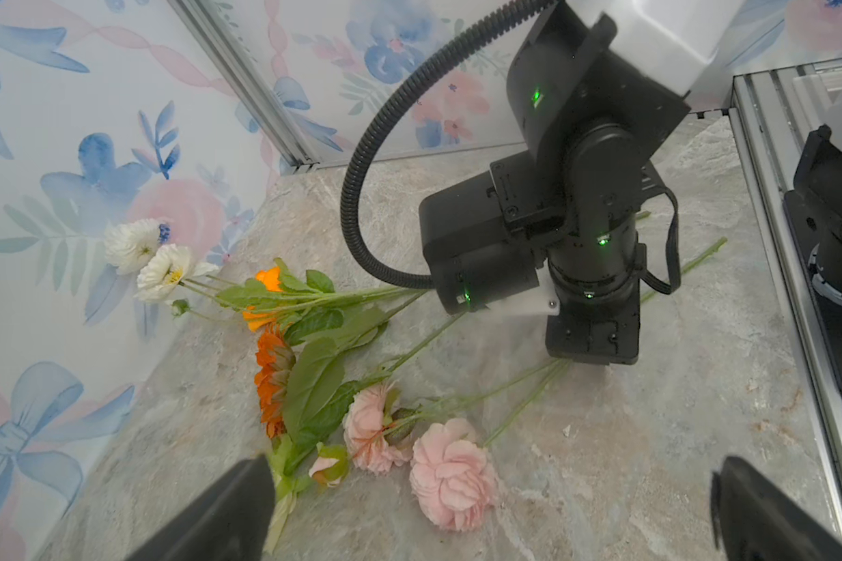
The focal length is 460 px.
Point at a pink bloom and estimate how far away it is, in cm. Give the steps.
Location: (453, 477)
Endpoints: (415, 494), (489, 460)
Apparent span = √((489 - 415)² + (494 - 460)²) = 81 px
True span ≈ 6.0 cm
Depth = focal length × true span / apparent span = 460 × 6.0 / 81 = 34.1 cm
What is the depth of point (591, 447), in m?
0.375
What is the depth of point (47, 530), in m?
0.488
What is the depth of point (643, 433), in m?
0.371
